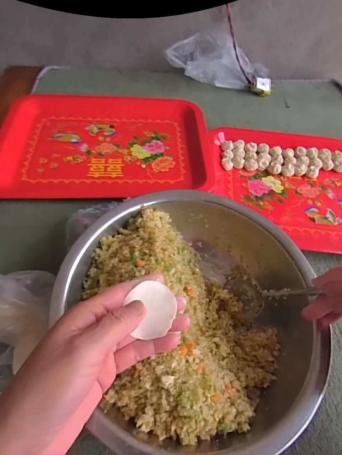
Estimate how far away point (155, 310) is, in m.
0.23
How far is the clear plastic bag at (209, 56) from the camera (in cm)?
62.9
